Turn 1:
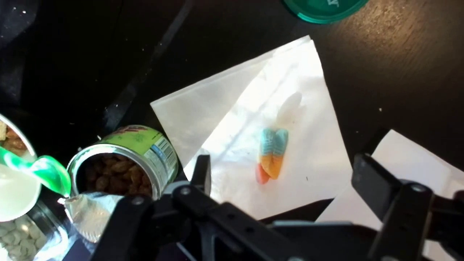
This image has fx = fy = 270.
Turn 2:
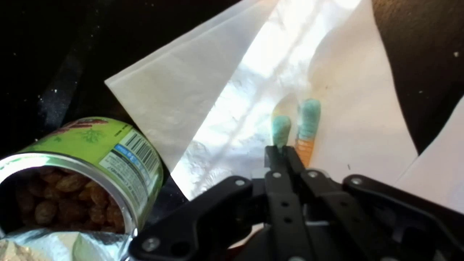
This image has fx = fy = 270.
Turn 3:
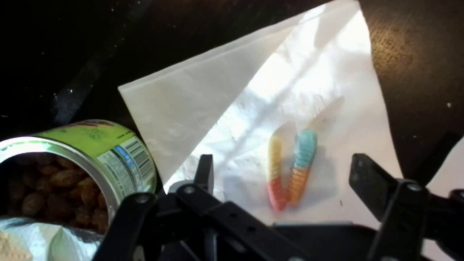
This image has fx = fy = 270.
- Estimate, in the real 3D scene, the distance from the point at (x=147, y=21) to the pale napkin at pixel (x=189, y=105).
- 2.5 in
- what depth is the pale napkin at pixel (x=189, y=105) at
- 7.5 in
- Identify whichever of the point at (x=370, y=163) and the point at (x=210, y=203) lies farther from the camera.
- the point at (x=370, y=163)
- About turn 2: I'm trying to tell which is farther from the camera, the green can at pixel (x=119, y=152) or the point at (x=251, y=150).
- the point at (x=251, y=150)
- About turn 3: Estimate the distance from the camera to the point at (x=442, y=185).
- 7.6 in
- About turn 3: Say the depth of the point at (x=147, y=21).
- 7.1 in
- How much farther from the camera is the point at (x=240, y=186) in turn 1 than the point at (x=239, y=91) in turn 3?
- 4.3 in
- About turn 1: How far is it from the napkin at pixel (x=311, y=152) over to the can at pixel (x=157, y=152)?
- 6.1 in
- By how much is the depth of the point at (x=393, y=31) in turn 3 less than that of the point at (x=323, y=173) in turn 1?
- 4.3 in
